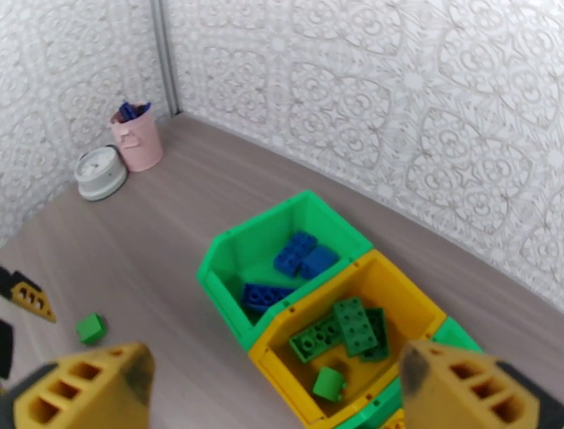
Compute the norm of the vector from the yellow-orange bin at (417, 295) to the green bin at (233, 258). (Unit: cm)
22.5
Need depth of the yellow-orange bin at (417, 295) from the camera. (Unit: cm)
28.3
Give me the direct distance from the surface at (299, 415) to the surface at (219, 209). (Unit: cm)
33.8
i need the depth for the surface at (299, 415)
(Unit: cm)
24.0
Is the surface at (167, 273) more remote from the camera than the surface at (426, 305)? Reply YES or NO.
YES
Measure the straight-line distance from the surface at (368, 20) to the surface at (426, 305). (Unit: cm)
38.1
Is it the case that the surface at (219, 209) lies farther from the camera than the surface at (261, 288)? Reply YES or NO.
YES
